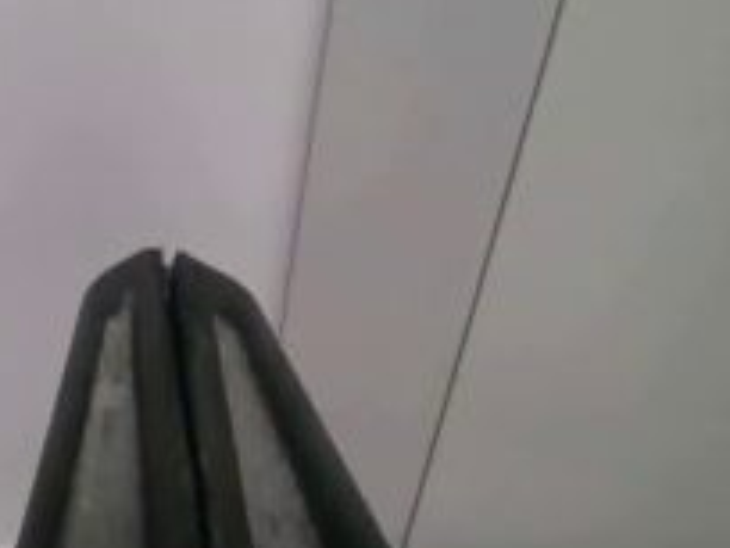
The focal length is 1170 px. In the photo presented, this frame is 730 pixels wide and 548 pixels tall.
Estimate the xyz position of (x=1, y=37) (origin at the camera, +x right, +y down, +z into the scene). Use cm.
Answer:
(-21.9, -14.5, 69.5)

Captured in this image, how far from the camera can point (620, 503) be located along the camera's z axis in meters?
0.675

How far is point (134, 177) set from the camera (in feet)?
2.558

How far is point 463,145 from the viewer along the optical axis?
0.549 m

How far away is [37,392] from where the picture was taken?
0.858 meters

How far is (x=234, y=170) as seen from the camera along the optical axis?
797mm

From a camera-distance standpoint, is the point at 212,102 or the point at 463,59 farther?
the point at 212,102

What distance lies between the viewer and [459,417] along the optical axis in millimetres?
590

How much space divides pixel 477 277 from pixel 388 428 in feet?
0.481

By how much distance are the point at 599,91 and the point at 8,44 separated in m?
0.372

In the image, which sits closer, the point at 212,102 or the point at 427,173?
the point at 427,173

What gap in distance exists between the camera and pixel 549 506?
2.165 ft

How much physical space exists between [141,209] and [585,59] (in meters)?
0.394

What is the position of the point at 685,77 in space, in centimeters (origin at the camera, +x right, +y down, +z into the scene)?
(11.8, -7.5, 50.2)

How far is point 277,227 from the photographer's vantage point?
835 millimetres

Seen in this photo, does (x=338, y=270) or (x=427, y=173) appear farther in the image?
(x=338, y=270)

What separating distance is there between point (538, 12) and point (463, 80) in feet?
0.250

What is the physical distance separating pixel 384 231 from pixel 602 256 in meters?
0.139

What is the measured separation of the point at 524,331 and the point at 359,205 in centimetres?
16.1

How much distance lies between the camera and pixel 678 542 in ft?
2.353

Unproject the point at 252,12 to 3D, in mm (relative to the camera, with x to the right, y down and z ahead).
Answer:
(-71, -159, 731)
